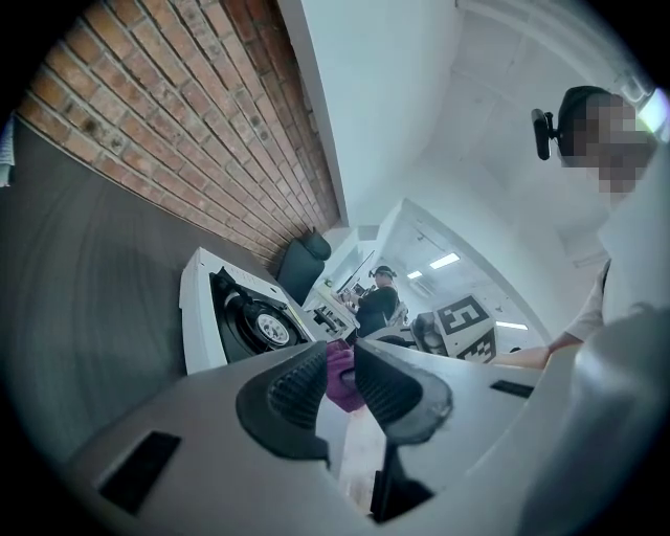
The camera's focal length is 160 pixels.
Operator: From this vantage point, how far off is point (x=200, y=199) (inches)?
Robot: ~18.0 inches.
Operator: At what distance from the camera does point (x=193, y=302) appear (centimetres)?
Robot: ~17.9 centimetres.
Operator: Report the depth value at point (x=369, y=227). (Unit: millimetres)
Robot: ~1558 millimetres.
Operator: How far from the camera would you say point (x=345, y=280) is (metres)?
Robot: ~2.630 metres.
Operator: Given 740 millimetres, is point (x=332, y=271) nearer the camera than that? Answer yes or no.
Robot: No.
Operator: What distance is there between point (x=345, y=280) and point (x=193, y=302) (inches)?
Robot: ~97.8 inches.
